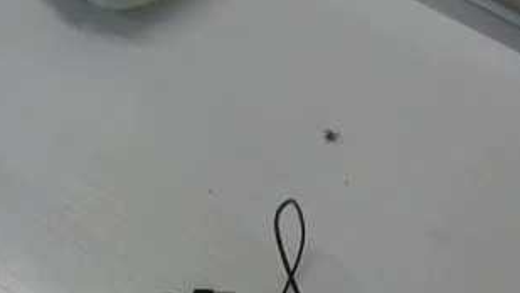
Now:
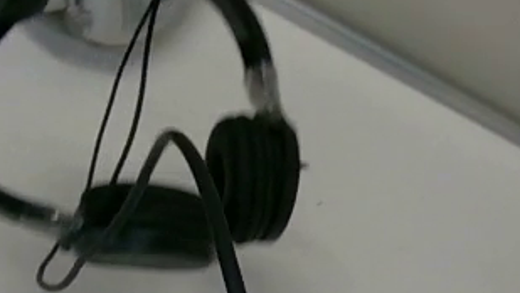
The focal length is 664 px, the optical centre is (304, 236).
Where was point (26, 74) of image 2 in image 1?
[39, 46]
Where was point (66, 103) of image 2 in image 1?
[76, 75]
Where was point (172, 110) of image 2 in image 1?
[187, 78]
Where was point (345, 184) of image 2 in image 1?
[383, 157]
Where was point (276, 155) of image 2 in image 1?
moved
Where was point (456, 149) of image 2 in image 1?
out of view
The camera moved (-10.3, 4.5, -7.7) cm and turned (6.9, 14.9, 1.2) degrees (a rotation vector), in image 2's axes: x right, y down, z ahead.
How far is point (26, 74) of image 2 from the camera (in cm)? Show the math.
In image 1: (39, 46)
Lens distortion: small
With the camera's turn undone = (39, 46) rotated by (-6.9, -14.9, -1.2) degrees = (-182, 116)
Parallax in x = -182 - 26 = -208 px
Pixels from centre = -182 - 304 = -486 px
Depth = (focal length · move right - pixels from centre · move ahead) / parallax = (664 · (-10.3) - (-486) · (-7.7)) / (-208) = (-6839.2 - 3742.2) / (-208) = -10581.4 / (-208) = 50.9 cm
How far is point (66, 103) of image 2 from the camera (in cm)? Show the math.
In image 1: (76, 75)
Lens distortion: small
With the camera's turn undone = (76, 75) rotated by (-6.9, -14.9, -1.2) degrees = (-136, 149)
Parallax in x = -136 - 66 = -202 px
Pixels from centre = -136 - 304 = -440 px
Depth = (focal length · move right - pixels from centre · move ahead) / parallax = (664 · (-10.3) - (-440) · (-7.7)) / (-202) = (-6839.2 - 3388) / (-202) = -10227.2 / (-202) = 50.6 cm
